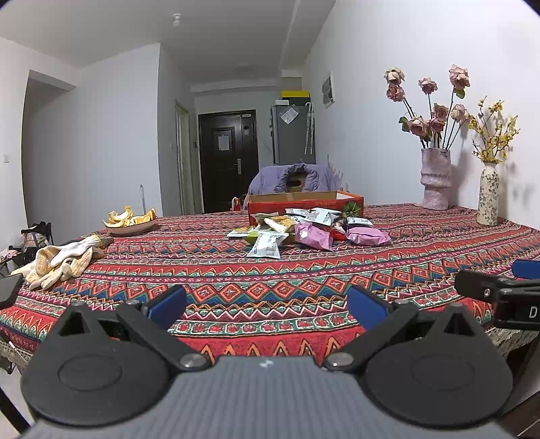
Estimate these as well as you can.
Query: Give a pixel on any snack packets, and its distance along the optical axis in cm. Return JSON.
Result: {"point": [304, 230], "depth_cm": 48.5}
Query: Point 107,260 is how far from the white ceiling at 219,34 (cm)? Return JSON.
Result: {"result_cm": 320.4}
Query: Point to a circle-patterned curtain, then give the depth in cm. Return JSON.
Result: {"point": null, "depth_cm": null}
